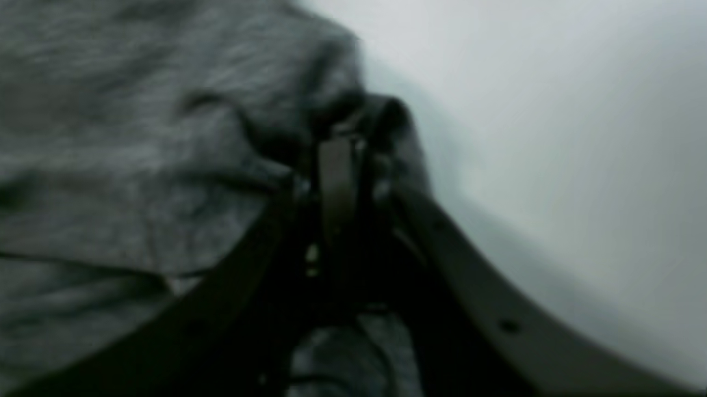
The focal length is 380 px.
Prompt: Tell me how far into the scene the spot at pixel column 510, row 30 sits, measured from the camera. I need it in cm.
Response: ~12.5 centimeters

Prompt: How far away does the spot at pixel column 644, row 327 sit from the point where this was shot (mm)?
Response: ~121 millimeters

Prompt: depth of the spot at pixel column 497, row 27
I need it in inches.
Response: ~4.9 inches

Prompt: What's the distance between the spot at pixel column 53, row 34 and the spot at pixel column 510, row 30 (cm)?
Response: ~14.8 centimeters

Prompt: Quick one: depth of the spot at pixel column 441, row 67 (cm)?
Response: ~12.4 centimeters

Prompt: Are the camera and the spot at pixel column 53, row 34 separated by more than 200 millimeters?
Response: No

